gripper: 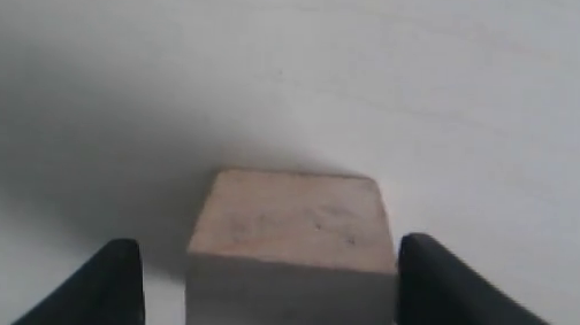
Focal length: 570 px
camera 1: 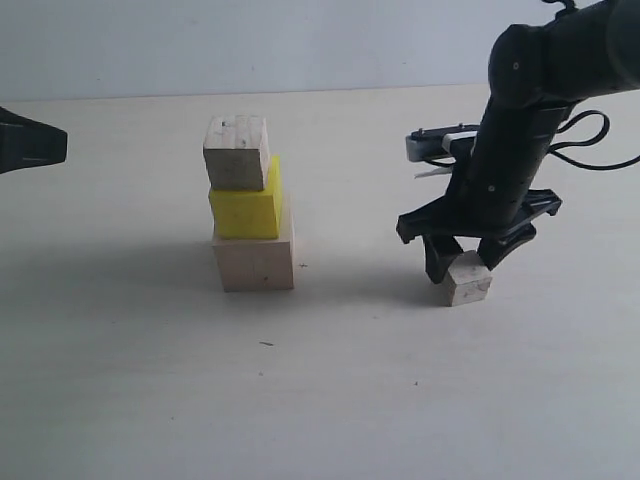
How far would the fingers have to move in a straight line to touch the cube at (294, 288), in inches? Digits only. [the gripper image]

0.6

